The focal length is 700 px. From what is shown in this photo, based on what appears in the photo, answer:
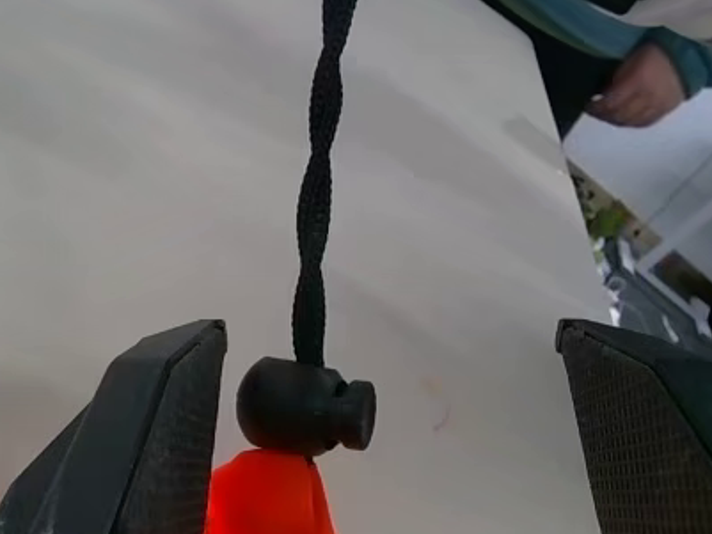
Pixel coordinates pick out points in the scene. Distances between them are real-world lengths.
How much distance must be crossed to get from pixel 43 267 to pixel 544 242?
0.900ft

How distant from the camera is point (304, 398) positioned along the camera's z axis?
0.326ft

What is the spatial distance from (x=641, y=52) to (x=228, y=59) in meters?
0.71

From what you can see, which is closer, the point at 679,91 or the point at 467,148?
the point at 467,148

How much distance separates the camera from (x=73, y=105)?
22.3 centimetres

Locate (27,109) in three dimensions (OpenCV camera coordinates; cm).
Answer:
(-9.9, -4.8, 20.8)

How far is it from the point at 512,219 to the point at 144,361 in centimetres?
31.7

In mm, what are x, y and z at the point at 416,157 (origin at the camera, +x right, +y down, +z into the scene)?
(30, -55, 357)

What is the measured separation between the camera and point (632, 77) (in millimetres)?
874

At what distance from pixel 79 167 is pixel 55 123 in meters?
0.02

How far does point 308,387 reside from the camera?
101mm

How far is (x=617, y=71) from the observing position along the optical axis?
87.9cm

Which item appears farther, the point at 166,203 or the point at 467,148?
the point at 467,148

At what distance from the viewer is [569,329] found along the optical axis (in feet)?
0.35

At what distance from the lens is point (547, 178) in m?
0.46

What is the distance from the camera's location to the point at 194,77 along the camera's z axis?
279 millimetres
